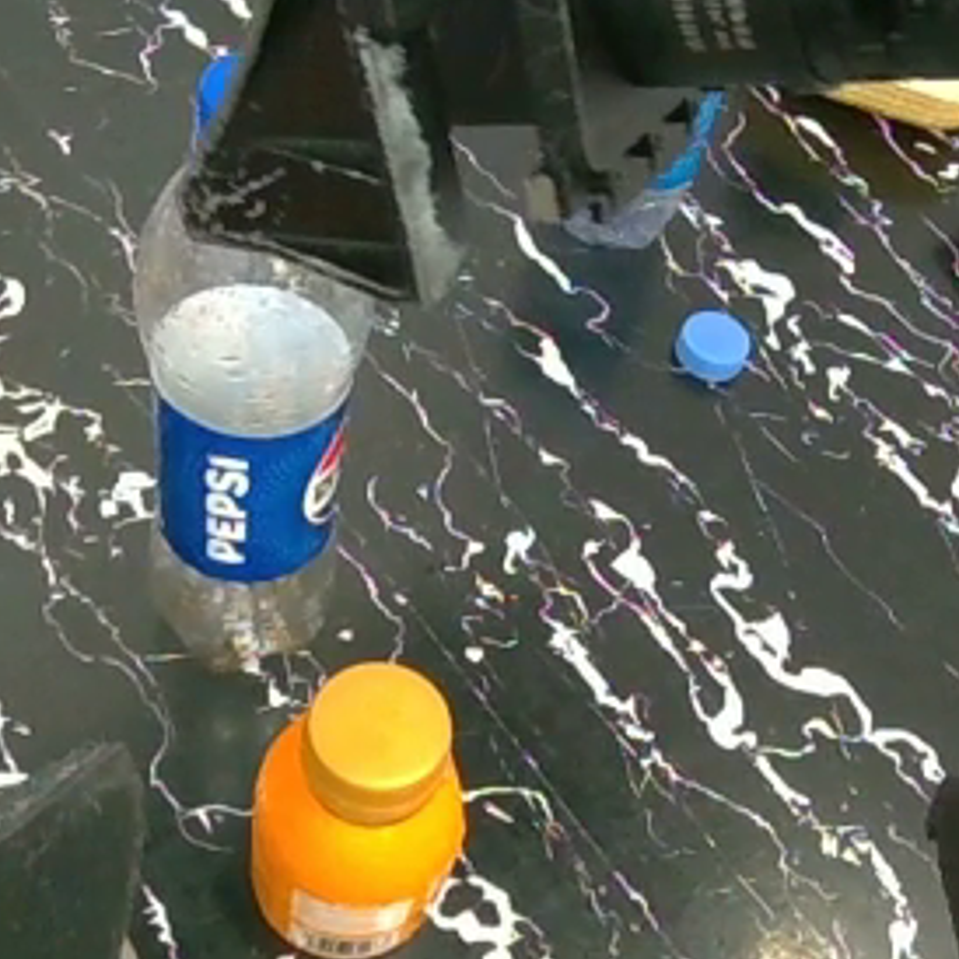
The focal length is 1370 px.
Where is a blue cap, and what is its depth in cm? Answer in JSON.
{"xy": [712, 341], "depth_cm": 62.2}
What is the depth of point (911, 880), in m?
0.512
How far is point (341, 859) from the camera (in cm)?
38.3
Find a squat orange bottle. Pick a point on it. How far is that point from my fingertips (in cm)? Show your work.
Where the fingertips would meet: pixel (547, 785), depth ≈ 14.9 cm
Squat orange bottle: pixel (362, 813), depth ≈ 36.8 cm
Forward = object depth - fingertip depth = 36.8 - 14.9 = 21.9 cm
Right of the fingertips ≈ -5.3 cm
Down from the fingertips ≈ 3.6 cm
Straight-line distance = √(forward² + right² + down²) = √(21.9² + (-5.3)² + 3.6²) = 22.8 cm
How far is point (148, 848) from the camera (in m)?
0.455
